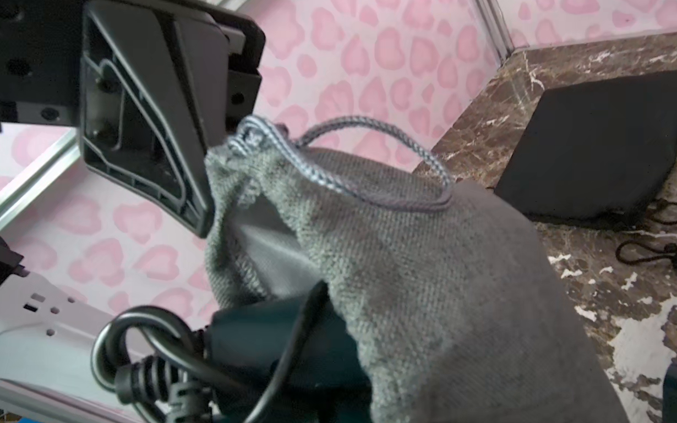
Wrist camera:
Tell me the distance between the surface at <320, 50> and the surface at <219, 285>.
About 0.623 m, straight-line.
Next, the distance between the surface at <370, 1> and the surface at <251, 2>.
About 0.212 m apart.
The surface at <251, 2> — depth?
About 0.628 m from the camera.
What depth does the camera see the surface at <545, 159> at?
Maybe 0.476 m.
I'd like the distance from the camera to the surface at <9, 175>.
It's about 0.572 m away.
Is the surface at <320, 50> nearer the camera than the surface at <564, 174> is? True or false?
false
How far do you reckon the surface at <9, 175> is from the surface at <545, 159>?
0.726 m
Which is the more distant of the surface at <370, 1> and the surface at <219, 285>?
The surface at <370, 1> lies farther out.
